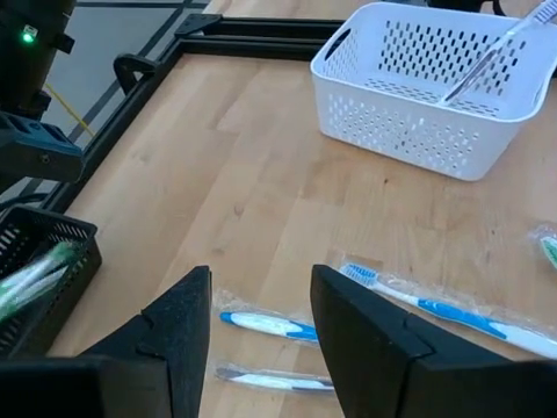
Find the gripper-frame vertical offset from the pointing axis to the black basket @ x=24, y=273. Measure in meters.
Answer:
down: 0.122
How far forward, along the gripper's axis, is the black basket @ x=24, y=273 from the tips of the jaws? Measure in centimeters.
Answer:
22.0
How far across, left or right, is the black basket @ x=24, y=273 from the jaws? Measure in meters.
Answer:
left: 0.202
